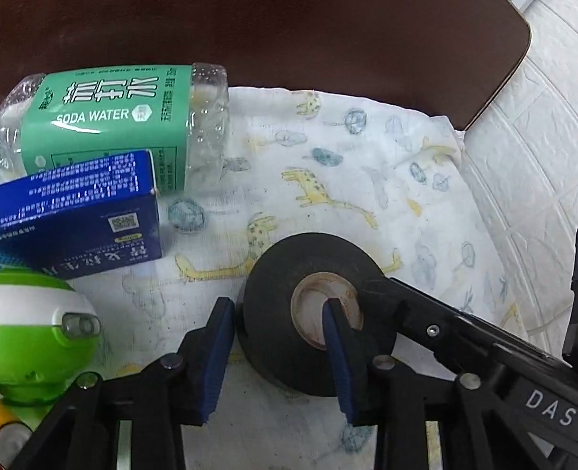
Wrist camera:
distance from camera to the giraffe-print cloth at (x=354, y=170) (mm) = 191
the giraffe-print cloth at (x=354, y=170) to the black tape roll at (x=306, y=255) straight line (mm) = 89
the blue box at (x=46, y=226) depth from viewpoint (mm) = 66
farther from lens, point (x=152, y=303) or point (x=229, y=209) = point (x=229, y=209)
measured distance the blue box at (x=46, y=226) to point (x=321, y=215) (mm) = 136
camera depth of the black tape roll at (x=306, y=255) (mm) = 128
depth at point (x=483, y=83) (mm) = 207
